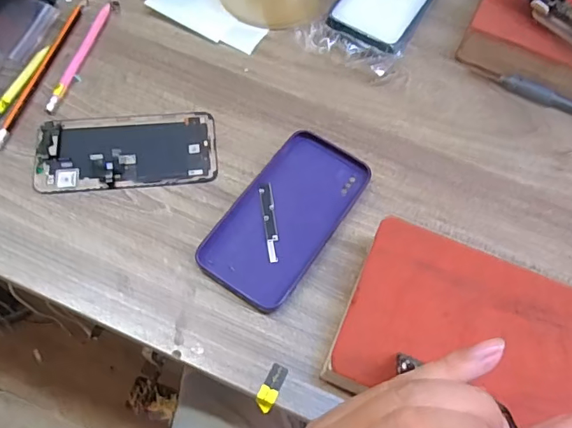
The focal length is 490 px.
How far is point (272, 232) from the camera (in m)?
0.367
